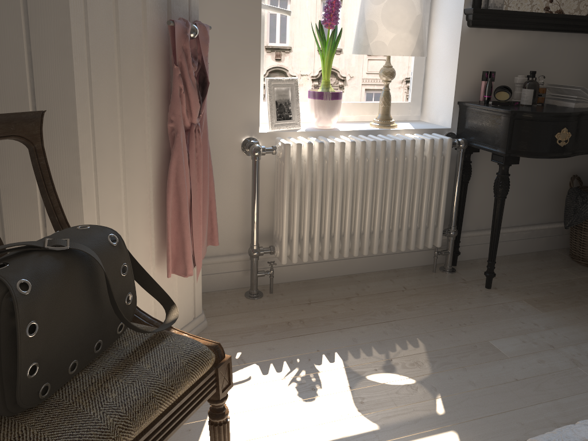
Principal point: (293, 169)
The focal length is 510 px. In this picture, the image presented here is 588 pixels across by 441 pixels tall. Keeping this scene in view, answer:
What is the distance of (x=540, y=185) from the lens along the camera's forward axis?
270 cm

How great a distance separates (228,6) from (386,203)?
3.46 feet

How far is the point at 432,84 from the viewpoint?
101 inches

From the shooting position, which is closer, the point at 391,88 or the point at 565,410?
the point at 565,410

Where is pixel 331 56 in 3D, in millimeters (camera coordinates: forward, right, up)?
(2226, 165, 496)

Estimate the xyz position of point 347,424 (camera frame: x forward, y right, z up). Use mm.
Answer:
(1454, 154, -730)

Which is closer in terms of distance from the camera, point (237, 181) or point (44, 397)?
point (44, 397)

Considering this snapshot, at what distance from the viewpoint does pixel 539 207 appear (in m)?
2.73

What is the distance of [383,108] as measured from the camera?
7.75ft

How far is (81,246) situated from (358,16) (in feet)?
5.80

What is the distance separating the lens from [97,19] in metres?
1.30

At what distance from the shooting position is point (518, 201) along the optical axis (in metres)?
2.67

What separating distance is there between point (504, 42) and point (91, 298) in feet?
7.26

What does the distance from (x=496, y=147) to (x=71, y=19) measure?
172 centimetres

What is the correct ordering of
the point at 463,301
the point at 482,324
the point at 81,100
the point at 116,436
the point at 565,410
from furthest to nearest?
the point at 463,301 → the point at 482,324 → the point at 565,410 → the point at 81,100 → the point at 116,436

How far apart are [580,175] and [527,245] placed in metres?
0.49

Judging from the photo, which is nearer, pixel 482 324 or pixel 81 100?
pixel 81 100

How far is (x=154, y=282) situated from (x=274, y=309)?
1093mm

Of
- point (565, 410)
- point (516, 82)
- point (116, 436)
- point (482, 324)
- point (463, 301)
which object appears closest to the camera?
point (116, 436)

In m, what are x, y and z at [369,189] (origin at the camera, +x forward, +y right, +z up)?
(2.17, 0.32, -0.09)

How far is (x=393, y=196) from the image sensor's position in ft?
7.43

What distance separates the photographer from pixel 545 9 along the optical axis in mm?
2442

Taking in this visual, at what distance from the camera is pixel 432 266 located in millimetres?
2550
